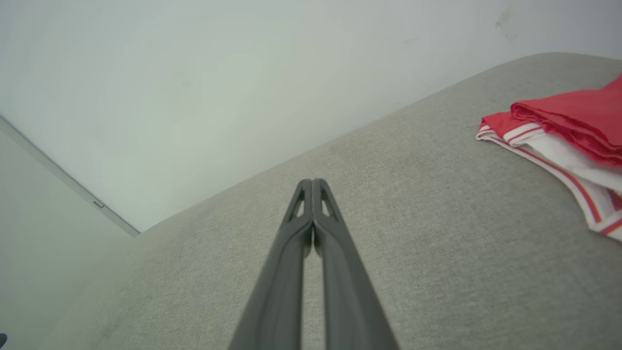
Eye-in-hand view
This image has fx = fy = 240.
<question>In three-dimensional space, how far apart are the spot at pixel (306, 60) and the spot at pixel (412, 92) (centimeters)? Format: JSON</question>
<answer>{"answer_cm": 28.1}</answer>
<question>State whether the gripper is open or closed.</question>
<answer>Closed</answer>
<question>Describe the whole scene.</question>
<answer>A gripper with two grey fingers points out over a plain grey surface with a pale wall behind it. Red and white fabric with striped edging lies at the right side of the view. The rest of the surface is mostly bare.</answer>
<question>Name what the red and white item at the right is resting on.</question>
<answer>The grey surface</answer>
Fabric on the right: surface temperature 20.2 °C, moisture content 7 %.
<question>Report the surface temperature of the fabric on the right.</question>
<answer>20.2 °C</answer>
<question>Estimate how far from the lens the spot at pixel (196, 320) is. (Unit: centimeters) Format: JSON</question>
<answer>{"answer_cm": 26.3}</answer>
<question>Looking at this photo, is the spot at pixel (506, 202) or the spot at pixel (412, 92) farther from where the picture was taken? Format: JSON</question>
<answer>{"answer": "spot at pixel (412, 92)"}</answer>
